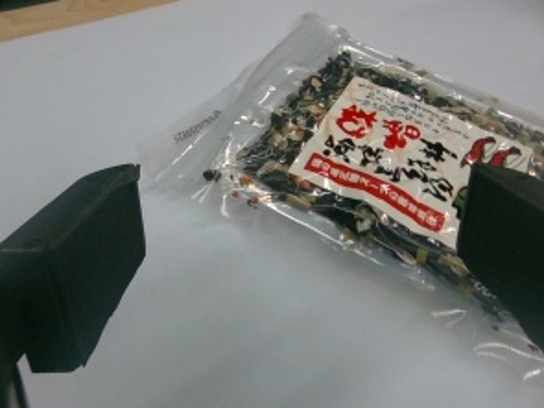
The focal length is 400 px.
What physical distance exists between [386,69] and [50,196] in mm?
228

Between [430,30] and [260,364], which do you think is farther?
[430,30]

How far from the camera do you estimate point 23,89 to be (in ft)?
0.852

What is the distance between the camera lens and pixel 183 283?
0.630ft

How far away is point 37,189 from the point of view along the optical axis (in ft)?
0.711

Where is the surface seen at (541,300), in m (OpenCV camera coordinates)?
(0.051, 0.018, 0.075)

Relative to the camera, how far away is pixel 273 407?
164 mm

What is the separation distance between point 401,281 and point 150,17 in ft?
0.893

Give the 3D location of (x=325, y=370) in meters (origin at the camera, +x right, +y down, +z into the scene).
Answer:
(0.023, 0.072, 0.174)

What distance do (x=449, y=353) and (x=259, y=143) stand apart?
144 mm

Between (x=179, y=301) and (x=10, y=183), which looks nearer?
(x=179, y=301)

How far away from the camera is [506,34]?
0.340 m

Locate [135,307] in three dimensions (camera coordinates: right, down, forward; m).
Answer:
(-0.062, 0.047, 0.183)

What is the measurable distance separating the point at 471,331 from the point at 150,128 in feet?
0.684

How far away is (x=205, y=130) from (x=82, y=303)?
0.182m

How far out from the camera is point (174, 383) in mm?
166

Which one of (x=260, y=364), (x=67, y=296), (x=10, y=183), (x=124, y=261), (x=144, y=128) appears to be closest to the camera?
(x=67, y=296)

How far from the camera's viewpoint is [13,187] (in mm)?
216

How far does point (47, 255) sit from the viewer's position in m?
0.063

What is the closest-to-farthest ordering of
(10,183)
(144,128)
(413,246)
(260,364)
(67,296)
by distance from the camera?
1. (67,296)
2. (260,364)
3. (413,246)
4. (10,183)
5. (144,128)

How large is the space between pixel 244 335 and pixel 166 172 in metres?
0.103

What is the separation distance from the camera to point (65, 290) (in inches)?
2.60

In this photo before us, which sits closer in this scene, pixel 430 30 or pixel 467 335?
pixel 467 335
